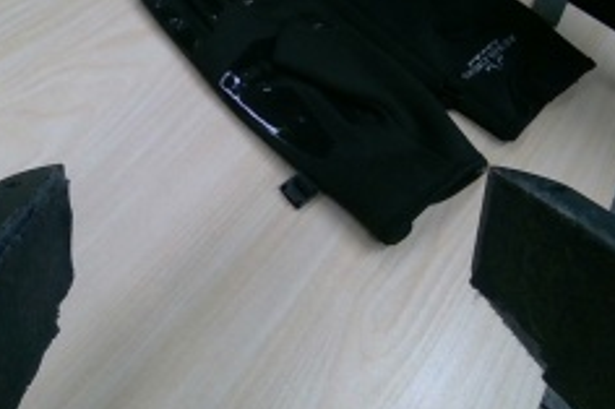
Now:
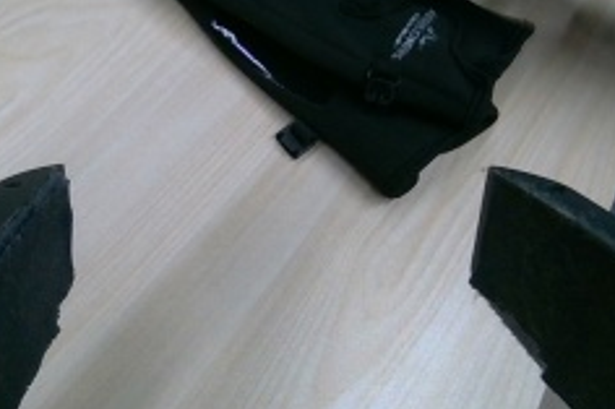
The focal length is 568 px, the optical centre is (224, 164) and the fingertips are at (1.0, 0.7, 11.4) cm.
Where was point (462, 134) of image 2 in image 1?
[451, 185]
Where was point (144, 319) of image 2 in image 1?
[159, 359]
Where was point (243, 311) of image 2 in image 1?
[249, 352]
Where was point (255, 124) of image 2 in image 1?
[260, 177]
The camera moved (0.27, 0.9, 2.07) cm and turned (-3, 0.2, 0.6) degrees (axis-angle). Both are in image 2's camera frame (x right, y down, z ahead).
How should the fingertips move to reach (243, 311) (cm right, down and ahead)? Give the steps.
Same point in image 1: (249, 352)
Lens distortion: small
With the camera's turn undone = (249, 352) rotated by (3, -0.2, -0.6) degrees = (248, 319)
Parallax in y = 319 − 311 = 8 px, too small to triangulate
Depth by eye ≈ 20.1 cm
Right of the camera = (x − centre x) × depth / focal length = (243 − 224) × 20.1 / 568 = 0.7 cm
Down from the camera = (y − centre y) × depth / focal length = (311 − 164) × 20.1 / 568 = 5.2 cm
Offset = (right, down, depth) − fingertips = (0.7, 5.2, 20.1) − (1.0, 0.7, 11.4) = (-0.3, 4.5, 8.7) cm
If I closed now, would that point be between the fingertips? no
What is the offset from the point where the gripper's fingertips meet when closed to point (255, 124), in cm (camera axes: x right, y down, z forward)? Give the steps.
Same point in image 1: (260, 177)
Lens distortion: small
With the camera's turn undone = (260, 177) rotated by (3, -0.2, -0.6) degrees = (258, 147)
Parallax in y = 147 − 124 = 23 px
Pixels from centre = 147 − 164 = -17 px
Depth = (focal length × move down − pixels from centre × move ahead) / parallax = (568 × 0.9 − (-17) × 2.07) / 23 = (511.2 − (-35.19)) / 23 = 546.39 / 23 = 23.8 cm
Right of the camera = (x − centre x) × depth / focal length = (255 − 224) × 23.8 / 568 = 1.3 cm
Down from the camera = (y − centre y) × depth / focal length = (124 − 164) × 23.8 / 568 = -1.7 cm
Offset = (right, down, depth) − fingertips = (1.3, -1.7, 23.8) − (1.0, 0.7, 11.4) = (0.3, -2.4, 12.4) cm
If I closed now, would that point be between the fingertips? no
